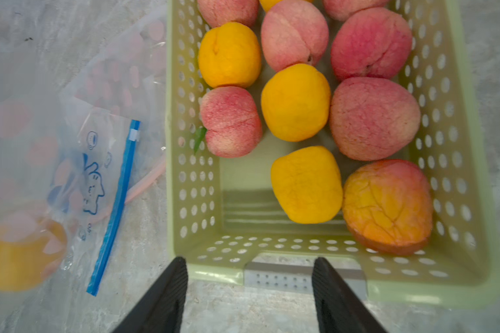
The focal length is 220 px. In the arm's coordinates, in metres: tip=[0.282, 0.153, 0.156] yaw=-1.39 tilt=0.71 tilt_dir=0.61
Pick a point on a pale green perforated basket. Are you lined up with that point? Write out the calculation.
Pale green perforated basket: at (189, 166)
Spot straight below the gripper: (298, 220)
Error right in the picture ~ -0.093 m
Error up in the picture ~ 0.051 m
Picture right, in the arm's axes = (cos(yaw), sin(yaw)) = (cos(-1.39), sin(-1.39)) = (0.180, -0.984)
Picture up, in the arm's axes = (-sin(yaw), cos(yaw)) = (0.984, 0.180)
Move = error right * picture right + error up * picture up = -0.093 * (0.180, -0.984) + 0.051 * (0.984, 0.180) = (0.033, 0.101) m
Target = tip + move = (0.282, 0.153) + (0.033, 0.101) = (0.315, 0.254) m
Length of the move = sqrt(0.033**2 + 0.101**2) = 0.106 m
Lined up (within 0.02 m)? 0.106 >= 0.02, so no
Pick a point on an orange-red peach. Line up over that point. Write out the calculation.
Orange-red peach: at (388, 206)
Spot straight below the gripper: (298, 220)
Error right in the picture ~ 0.071 m
Error up in the picture ~ 0.022 m
Picture right, in the arm's axes = (cos(yaw), sin(yaw)) = (cos(-1.39), sin(-1.39)) = (0.180, -0.984)
Picture up, in the arm's axes = (-sin(yaw), cos(yaw)) = (0.984, 0.180)
Move = error right * picture right + error up * picture up = 0.071 * (0.180, -0.984) + 0.022 * (0.984, 0.180) = (0.034, -0.066) m
Target = tip + move = (0.282, 0.153) + (0.034, -0.066) = (0.316, 0.087) m
Length of the move = sqrt(0.034**2 + (-0.066)**2) = 0.074 m
Lined up to begin with (within 0.02 m)? 0.074 >= 0.02, so no
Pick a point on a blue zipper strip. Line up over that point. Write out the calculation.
Blue zipper strip: at (118, 199)
Spot straight below the gripper: (298, 220)
Error right in the picture ~ -0.242 m
Error up in the picture ~ 0.014 m
Picture right, in the arm's axes = (cos(yaw), sin(yaw)) = (cos(-1.39), sin(-1.39)) = (0.180, -0.984)
Picture up, in the arm's axes = (-sin(yaw), cos(yaw)) = (0.984, 0.180)
Move = error right * picture right + error up * picture up = -0.242 * (0.180, -0.984) + 0.014 * (0.984, 0.180) = (-0.030, 0.241) m
Target = tip + move = (0.282, 0.153) + (-0.030, 0.241) = (0.252, 0.394) m
Length of the move = sqrt((-0.030)**2 + 0.241**2) = 0.243 m
Lined up to begin with (within 0.02 m)? 0.243 >= 0.02, so no
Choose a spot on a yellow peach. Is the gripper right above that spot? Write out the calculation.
Yellow peach: at (24, 254)
Spot straight below the gripper: (298, 220)
Error right in the picture ~ -0.221 m
Error up in the picture ~ -0.024 m
Picture right, in the arm's axes = (cos(yaw), sin(yaw)) = (cos(-1.39), sin(-1.39)) = (0.180, -0.984)
Picture up, in the arm's axes = (-sin(yaw), cos(yaw)) = (0.984, 0.180)
Move = error right * picture right + error up * picture up = -0.221 * (0.180, -0.984) + (-0.024) * (0.984, 0.180) = (-0.063, 0.213) m
Target = tip + move = (0.282, 0.153) + (-0.063, 0.213) = (0.219, 0.366) m
Length of the move = sqrt((-0.063)**2 + 0.213**2) = 0.222 m
Lined up (within 0.02 m)? 0.222 >= 0.02, so no
